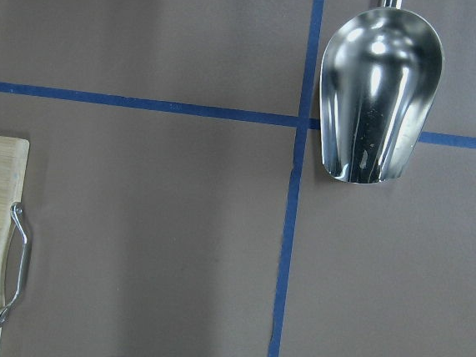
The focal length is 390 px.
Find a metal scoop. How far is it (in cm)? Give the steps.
Location: (380, 93)
Opposite edges: (323, 53), (436, 88)
Apparent size = √((436 − 323)² + (88 − 53)²) = 118 px
Physical size ≈ 9.8 cm
Distance = focal length × physical size ÷ apparent size = 390 × 9.8 ÷ 118 = 32.4 cm
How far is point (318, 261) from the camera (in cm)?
35.6
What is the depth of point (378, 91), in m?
0.33
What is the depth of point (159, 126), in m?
0.38
